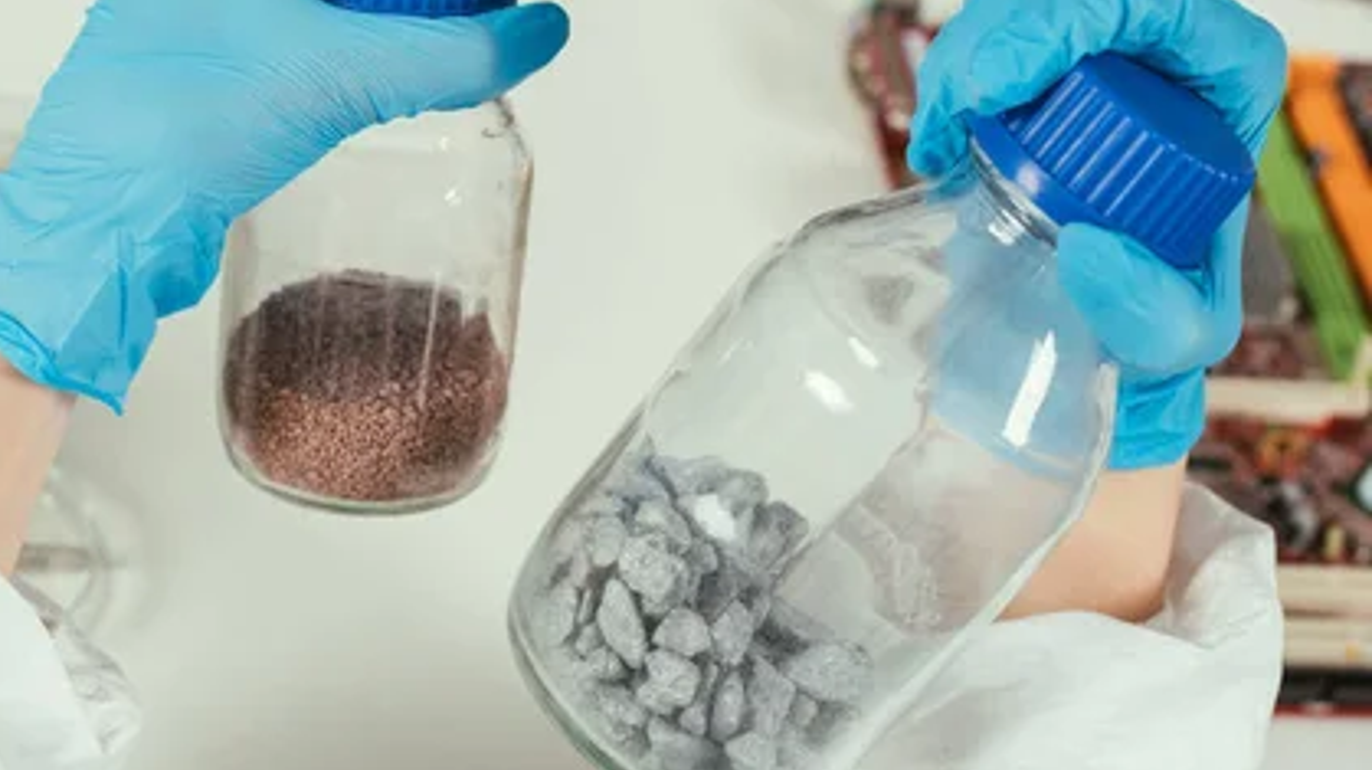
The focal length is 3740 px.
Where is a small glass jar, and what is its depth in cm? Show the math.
Location: (859, 457)
Edge pixels: (597, 765), (1180, 90)
Span in the image = √((1180 - 597)² + (765 - 90)²) = 892 px
Physical span ≈ 20.6 cm
Distance from the camera = focal length · physical span / span in the image = 3740 · 20.6 / 892 = 86.4 cm
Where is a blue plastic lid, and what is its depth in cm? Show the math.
Location: (1124, 155)
Edge pixels: (970, 119), (1245, 194)
Span in the image = √((1245 - 970)² + (194 - 119)²) = 285 px
Physical span ≈ 6.0 cm
Distance from the camera = focal length · physical span / span in the image = 3740 · 6.0 / 285 = 78.7 cm
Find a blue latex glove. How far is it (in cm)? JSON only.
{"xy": [221, 86], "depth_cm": 82.8}
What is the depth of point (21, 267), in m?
0.83
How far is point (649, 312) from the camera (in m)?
1.07
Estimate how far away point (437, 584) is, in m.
0.98
